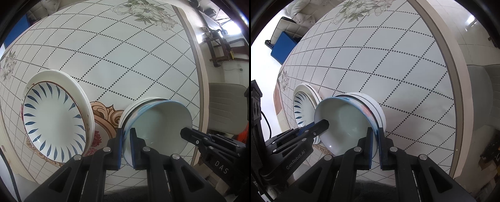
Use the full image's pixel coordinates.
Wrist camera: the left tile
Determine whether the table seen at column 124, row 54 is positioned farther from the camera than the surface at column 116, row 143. Yes.
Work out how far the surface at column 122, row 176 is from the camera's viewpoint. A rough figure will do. Approx. 23cm.
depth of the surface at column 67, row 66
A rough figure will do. Approx. 17cm.
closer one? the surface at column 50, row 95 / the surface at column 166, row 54 The surface at column 50, row 95.
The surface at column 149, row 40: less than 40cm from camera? Yes.
